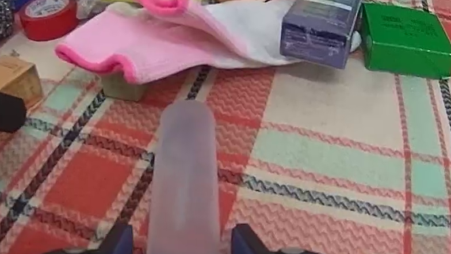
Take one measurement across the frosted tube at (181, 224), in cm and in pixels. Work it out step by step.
Real size ≈ 2.4 cm
Edge pixels: (148, 224), (220, 224)
Apparent size = 220 - 148 = 72 px
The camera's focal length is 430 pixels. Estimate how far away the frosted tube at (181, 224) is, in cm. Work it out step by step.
Distance = focal length * real size / apparent size = 430 * 2.4 / 72 = 14.3 cm
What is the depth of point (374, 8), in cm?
27.6
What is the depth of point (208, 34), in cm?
23.0
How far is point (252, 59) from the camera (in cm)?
23.9
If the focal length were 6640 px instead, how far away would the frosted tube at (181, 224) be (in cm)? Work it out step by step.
Distance = focal length * real size / apparent size = 6640 * 2.4 / 72 = 221.3 cm
